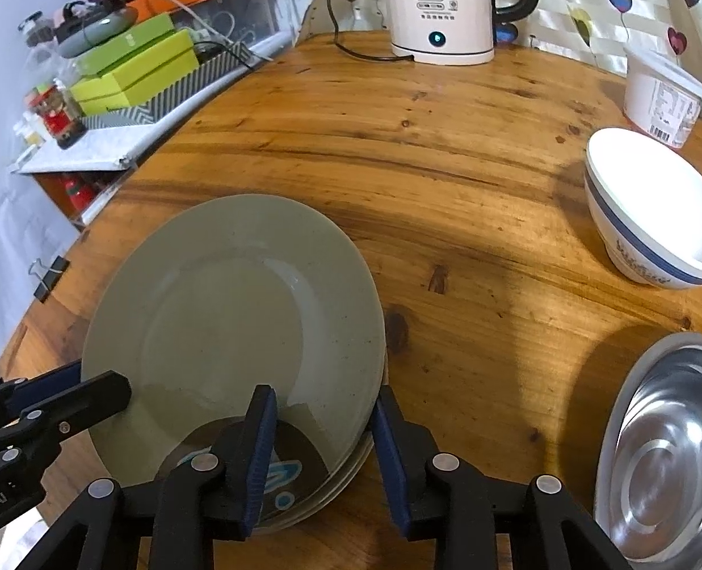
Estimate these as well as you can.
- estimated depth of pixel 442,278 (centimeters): 18.7
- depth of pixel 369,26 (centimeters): 52.8
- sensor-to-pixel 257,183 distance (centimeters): 26.2
